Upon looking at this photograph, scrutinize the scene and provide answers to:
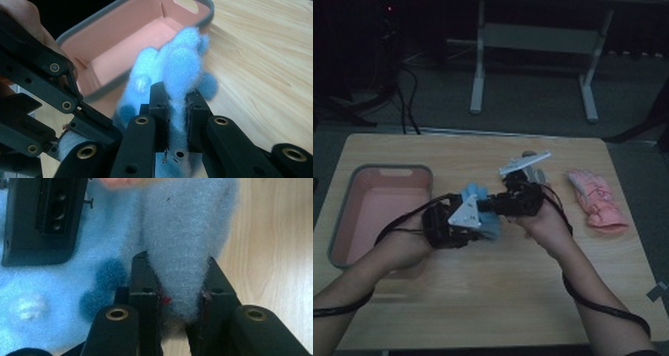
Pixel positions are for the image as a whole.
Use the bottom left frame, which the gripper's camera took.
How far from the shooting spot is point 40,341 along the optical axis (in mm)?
128

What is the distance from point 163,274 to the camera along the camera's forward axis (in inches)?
3.47

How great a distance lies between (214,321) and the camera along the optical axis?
0.077 m

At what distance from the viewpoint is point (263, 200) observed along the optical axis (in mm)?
268

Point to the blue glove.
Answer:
(193, 221)

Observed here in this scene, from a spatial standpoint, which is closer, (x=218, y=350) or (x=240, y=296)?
(x=218, y=350)

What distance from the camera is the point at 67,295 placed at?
0.130 m

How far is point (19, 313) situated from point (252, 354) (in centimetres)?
10.6

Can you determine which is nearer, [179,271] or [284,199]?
[179,271]

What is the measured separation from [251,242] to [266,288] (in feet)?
0.154

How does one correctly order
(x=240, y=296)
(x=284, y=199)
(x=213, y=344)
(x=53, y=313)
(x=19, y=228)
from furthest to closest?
1. (x=284, y=199)
2. (x=240, y=296)
3. (x=53, y=313)
4. (x=19, y=228)
5. (x=213, y=344)

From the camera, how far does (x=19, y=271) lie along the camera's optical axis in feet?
0.408

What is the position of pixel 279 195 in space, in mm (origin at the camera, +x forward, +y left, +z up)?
(267, -123, 71)

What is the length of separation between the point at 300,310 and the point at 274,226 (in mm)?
82

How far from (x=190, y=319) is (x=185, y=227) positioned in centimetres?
3.0

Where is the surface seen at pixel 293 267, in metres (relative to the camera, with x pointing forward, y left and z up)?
(0.239, -0.121, -0.001)

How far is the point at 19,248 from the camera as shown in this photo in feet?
0.373

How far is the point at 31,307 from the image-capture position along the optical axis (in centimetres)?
12.4
